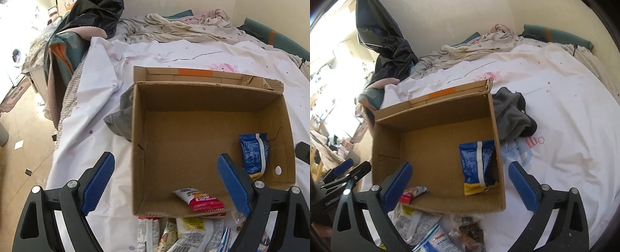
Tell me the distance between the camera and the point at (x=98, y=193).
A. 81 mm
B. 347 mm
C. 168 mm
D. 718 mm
A
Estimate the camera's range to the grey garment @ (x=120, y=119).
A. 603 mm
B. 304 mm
B
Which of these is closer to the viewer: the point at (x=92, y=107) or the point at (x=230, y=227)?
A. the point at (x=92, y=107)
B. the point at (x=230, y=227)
B
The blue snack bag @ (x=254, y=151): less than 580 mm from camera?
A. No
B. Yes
B
